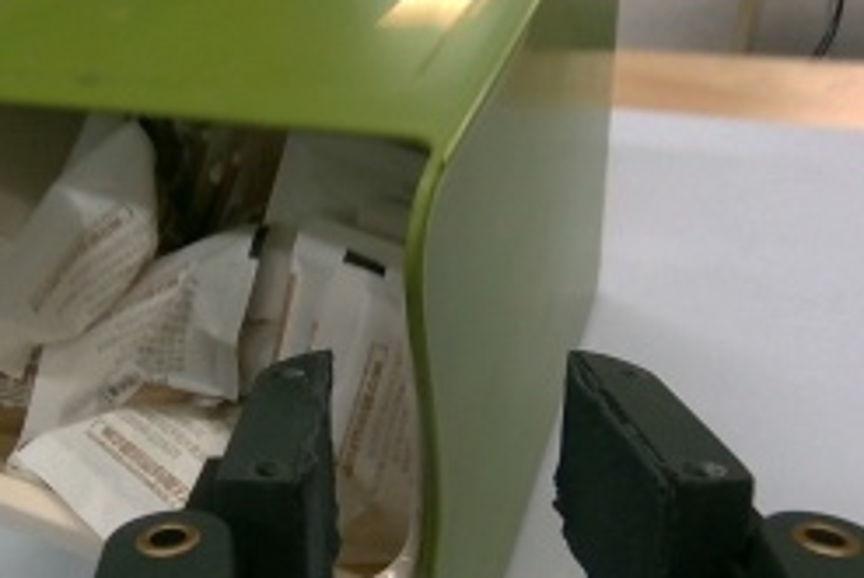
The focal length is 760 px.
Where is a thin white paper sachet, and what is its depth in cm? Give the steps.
Location: (75, 257)
Opposite edges: (30, 220), (120, 292)
Size in the image = sqrt((120 - 30)^2 + (292 - 220)^2) = 115 px
Actual size: about 2.2 cm
Distance = focal length * actual size / size in the image = 760 * 2.2 / 115 = 14.5 cm
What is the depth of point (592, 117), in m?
0.180
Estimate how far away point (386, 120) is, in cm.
9.8
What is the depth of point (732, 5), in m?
1.762
